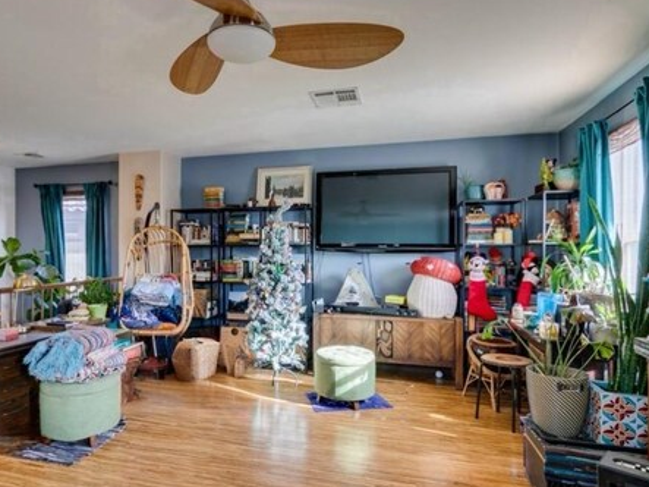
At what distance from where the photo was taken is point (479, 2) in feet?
6.95

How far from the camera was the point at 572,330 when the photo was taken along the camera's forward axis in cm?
291

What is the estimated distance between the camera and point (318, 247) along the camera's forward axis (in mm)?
4932

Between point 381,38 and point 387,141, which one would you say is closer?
point 381,38

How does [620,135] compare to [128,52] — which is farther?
[620,135]

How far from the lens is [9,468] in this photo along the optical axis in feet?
7.84

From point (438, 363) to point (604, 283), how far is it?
169cm

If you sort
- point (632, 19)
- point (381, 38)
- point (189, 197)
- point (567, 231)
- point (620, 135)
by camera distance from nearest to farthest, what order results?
point (381, 38) < point (632, 19) < point (620, 135) < point (567, 231) < point (189, 197)

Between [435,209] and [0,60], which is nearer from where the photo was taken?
[0,60]

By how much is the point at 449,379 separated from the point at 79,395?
357 centimetres

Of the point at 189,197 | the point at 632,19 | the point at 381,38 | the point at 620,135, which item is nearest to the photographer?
the point at 381,38

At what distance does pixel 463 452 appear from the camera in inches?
118

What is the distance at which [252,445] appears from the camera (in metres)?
2.92

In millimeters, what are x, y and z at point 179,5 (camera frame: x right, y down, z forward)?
(-694, -1131, 1964)

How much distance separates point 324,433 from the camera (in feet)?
10.4

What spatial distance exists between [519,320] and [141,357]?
136 inches

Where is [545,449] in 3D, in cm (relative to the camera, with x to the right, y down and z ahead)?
(114, 108, 242)

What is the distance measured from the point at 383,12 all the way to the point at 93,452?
314 cm

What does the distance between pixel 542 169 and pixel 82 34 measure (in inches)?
151

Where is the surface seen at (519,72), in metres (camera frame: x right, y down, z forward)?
(1.26, -1.13, 3.02)

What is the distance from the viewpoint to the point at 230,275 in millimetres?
4951

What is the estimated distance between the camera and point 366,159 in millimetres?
5017

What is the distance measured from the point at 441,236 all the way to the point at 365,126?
144cm
